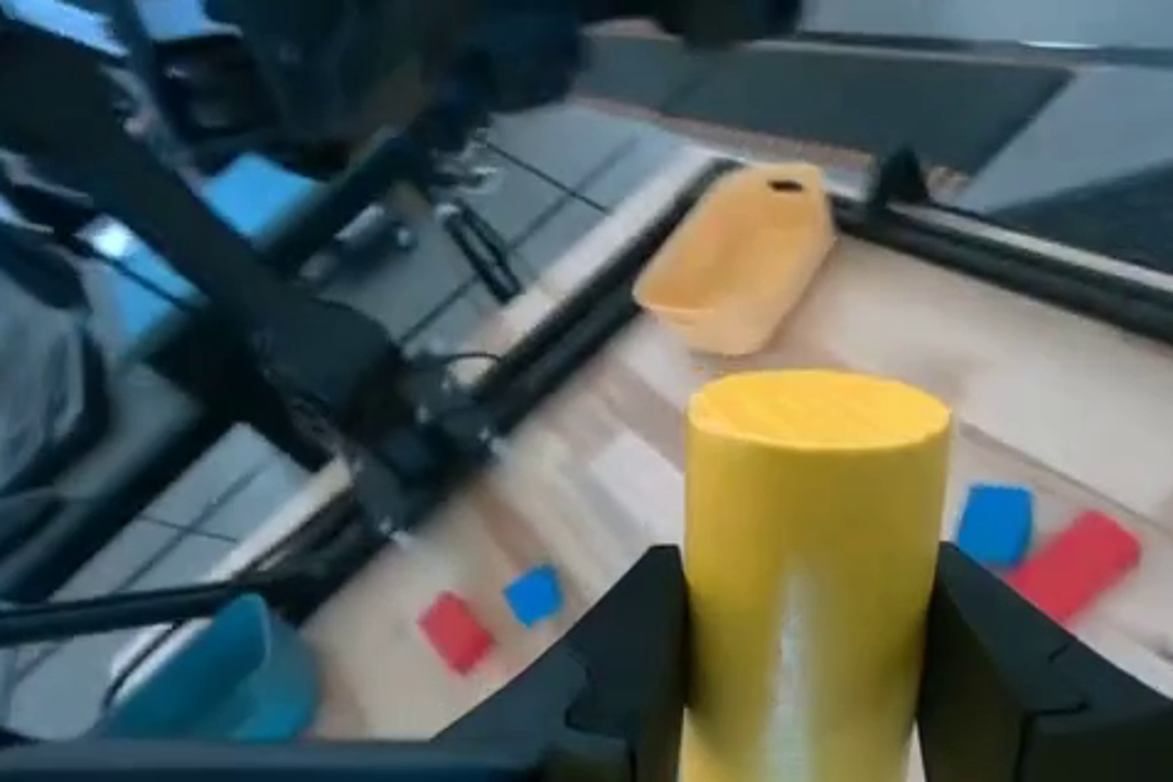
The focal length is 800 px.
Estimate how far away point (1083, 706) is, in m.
0.063
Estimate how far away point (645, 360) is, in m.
0.646
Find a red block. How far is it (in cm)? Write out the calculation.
Pixel: (1090, 554)
Edges: (1054, 539), (1100, 594)
Apparent size = √((1100 − 1054)² + (594 − 539)²) = 72 px
Actual size ≈ 3.1 cm
Depth = focal length × actual size ÷ apparent size = 800 × 3.1 ÷ 72 = 34.4 cm
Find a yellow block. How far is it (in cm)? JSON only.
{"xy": [817, 443], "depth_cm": 8.0}
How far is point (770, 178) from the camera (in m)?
0.630
